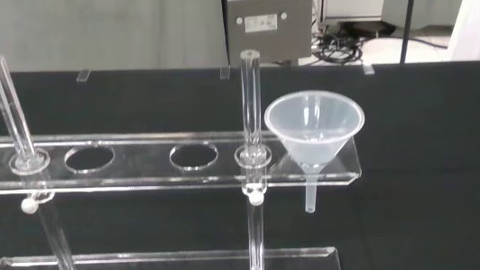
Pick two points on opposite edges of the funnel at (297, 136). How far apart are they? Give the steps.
Actual span: about 7.2 cm
Endpoints: (265, 118), (334, 158)
Apparent span = sqrt((334 - 265)^2 + (158 - 118)^2) = 80 px
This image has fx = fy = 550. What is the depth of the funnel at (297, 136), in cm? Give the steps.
Depth = focal length * actual span / apparent span = 550 * 7.2 / 80 = 49.5 cm
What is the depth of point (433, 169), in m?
0.813
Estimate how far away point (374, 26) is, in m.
2.549
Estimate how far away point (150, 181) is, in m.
0.489
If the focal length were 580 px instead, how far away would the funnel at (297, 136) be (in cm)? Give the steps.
Depth = focal length * actual span / apparent span = 580 * 7.2 / 80 = 52.2 cm
